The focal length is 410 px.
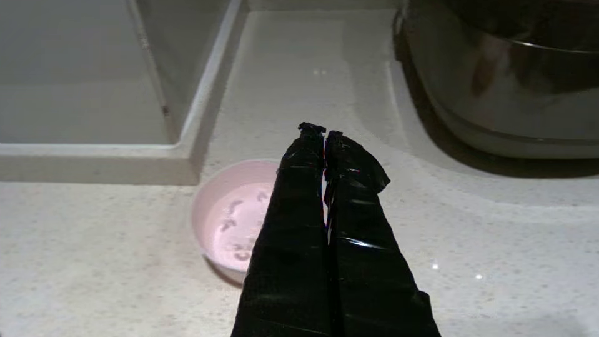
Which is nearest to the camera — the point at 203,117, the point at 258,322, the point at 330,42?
the point at 258,322

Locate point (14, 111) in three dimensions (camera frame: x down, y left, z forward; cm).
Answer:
(-5.2, 25.8, 35.9)

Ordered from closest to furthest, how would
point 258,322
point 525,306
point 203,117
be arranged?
point 258,322, point 525,306, point 203,117

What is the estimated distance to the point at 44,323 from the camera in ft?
1.052

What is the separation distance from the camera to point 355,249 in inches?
3.44

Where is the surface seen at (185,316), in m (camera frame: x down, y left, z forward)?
(0.119, 0.092, 0.323)

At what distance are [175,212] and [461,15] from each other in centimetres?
30.5

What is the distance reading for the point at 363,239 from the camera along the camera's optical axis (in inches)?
3.55

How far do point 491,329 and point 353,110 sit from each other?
0.277 metres

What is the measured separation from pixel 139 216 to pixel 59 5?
0.191 m

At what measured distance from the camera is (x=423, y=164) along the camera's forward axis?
0.433 metres

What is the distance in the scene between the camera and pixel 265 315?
0.237 feet

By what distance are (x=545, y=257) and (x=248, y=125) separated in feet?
1.058

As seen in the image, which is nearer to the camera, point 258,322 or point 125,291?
point 258,322

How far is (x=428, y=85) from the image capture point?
0.418 m

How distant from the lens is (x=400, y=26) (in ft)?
2.001

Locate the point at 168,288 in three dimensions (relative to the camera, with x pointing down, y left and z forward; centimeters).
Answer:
(10.2, 11.1, 34.0)

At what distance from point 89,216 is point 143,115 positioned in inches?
4.58

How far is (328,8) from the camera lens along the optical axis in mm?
667

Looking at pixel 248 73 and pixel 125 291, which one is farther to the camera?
pixel 248 73

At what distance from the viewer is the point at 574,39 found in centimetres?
30.5

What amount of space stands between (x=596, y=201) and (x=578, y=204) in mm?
19

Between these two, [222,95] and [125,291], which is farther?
[222,95]
